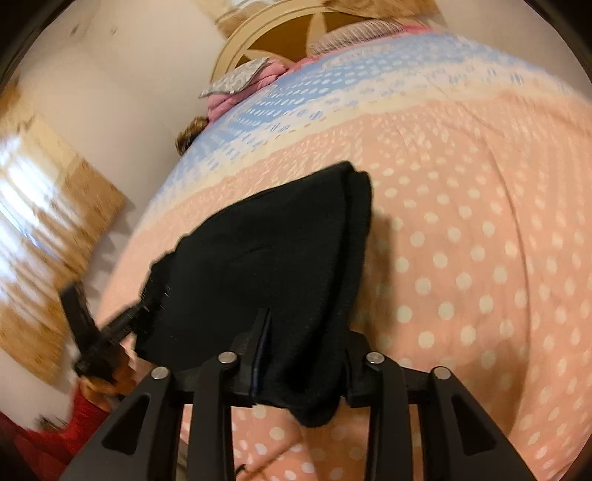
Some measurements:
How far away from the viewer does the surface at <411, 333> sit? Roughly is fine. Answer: About 10cm
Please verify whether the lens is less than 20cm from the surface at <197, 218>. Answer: No
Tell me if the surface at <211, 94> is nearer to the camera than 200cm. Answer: Yes
